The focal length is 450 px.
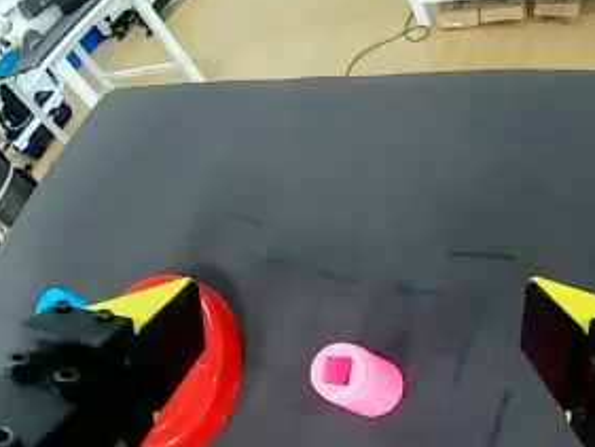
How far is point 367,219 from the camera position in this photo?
35.3 cm

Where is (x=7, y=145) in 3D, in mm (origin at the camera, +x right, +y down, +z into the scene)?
(-2751, -551, 3523)

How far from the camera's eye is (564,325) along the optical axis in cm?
8.3

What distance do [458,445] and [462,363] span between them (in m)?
0.054

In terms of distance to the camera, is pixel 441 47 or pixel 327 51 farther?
pixel 327 51

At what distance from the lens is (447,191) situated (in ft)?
1.069

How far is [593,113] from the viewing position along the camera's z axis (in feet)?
0.934

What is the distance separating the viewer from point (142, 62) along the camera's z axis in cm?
302.7

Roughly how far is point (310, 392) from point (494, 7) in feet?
4.933

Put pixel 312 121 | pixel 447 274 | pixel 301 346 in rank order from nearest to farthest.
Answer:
pixel 447 274, pixel 301 346, pixel 312 121

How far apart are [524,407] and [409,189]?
0.624 ft

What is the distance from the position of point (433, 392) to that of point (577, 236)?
5.44 inches

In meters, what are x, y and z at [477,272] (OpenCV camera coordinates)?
(0.118, 0.036, 0.282)

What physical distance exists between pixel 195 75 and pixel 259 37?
1.293 ft

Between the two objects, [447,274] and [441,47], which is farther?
[441,47]

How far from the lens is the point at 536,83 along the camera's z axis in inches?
12.89

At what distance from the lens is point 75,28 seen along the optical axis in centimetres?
170.7

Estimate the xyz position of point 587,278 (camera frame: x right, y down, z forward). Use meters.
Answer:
(0.176, 0.043, 0.237)

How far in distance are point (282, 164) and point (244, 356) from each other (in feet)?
0.627

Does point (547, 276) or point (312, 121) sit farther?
point (312, 121)

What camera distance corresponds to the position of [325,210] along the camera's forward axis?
0.380 meters

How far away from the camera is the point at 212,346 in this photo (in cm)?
33.8

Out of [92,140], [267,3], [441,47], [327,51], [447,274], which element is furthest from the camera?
[267,3]
